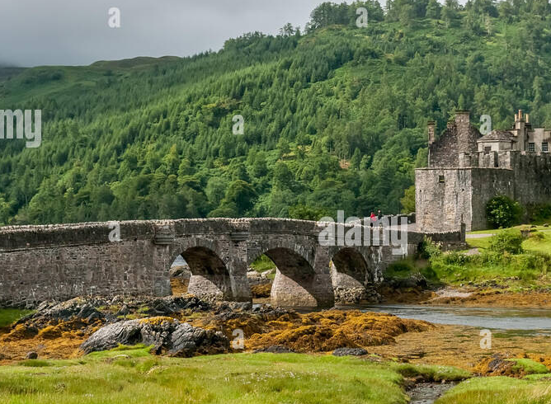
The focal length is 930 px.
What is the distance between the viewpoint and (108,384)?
2301cm

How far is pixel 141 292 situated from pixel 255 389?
85.0 ft

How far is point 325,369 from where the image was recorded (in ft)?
95.7

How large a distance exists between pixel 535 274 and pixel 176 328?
115 feet

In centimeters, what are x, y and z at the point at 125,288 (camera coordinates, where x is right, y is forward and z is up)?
(-757, 4807, -445)

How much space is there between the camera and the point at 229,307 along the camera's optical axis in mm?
49386

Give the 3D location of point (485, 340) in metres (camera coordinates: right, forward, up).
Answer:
(9.37, 40.74, -6.16)

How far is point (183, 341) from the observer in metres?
33.6

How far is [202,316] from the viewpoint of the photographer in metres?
45.6

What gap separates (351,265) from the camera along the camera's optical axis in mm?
65448

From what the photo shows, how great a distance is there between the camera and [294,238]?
189 feet

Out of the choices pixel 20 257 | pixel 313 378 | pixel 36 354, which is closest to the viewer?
pixel 313 378

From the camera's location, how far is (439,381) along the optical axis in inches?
1192

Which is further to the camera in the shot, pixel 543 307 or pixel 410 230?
pixel 410 230

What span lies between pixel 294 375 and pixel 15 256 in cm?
2083

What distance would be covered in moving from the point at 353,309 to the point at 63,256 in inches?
759

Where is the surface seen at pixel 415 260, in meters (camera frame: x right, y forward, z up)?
(10.38, 68.57, -4.36)

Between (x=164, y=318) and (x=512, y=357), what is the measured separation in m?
13.8

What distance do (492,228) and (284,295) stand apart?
22.4 m

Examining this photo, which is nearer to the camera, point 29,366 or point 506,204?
point 29,366

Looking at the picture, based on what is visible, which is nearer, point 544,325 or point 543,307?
point 544,325

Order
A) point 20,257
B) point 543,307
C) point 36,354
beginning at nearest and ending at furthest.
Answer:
point 36,354
point 20,257
point 543,307

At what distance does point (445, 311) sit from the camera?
54.6 m
